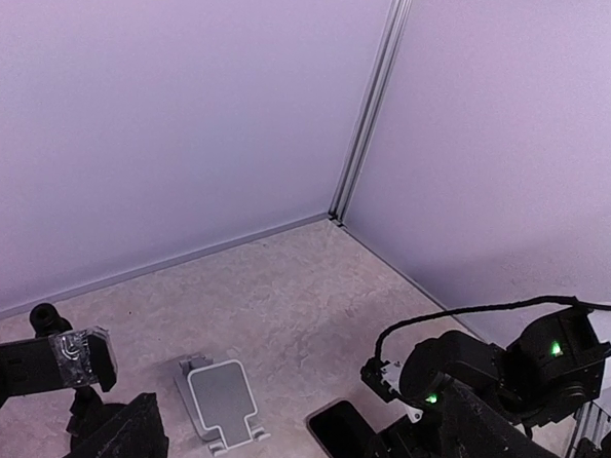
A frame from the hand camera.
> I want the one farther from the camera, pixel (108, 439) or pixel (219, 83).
Pixel (219, 83)
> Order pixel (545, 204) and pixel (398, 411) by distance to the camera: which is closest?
Pixel (398, 411)
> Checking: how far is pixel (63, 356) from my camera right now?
140 mm
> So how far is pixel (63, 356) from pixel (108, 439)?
105 mm
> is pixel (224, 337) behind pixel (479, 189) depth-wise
No
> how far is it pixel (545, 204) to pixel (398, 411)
435 mm
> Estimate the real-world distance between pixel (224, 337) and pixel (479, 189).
530 mm
